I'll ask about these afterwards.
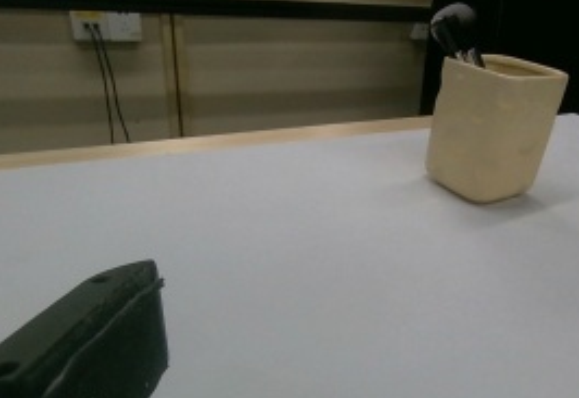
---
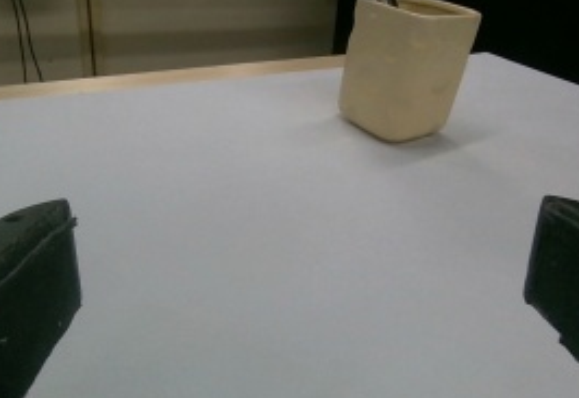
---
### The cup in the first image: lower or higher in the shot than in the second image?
lower

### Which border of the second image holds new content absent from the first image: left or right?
right

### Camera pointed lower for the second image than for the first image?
yes

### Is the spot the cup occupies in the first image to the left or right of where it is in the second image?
right

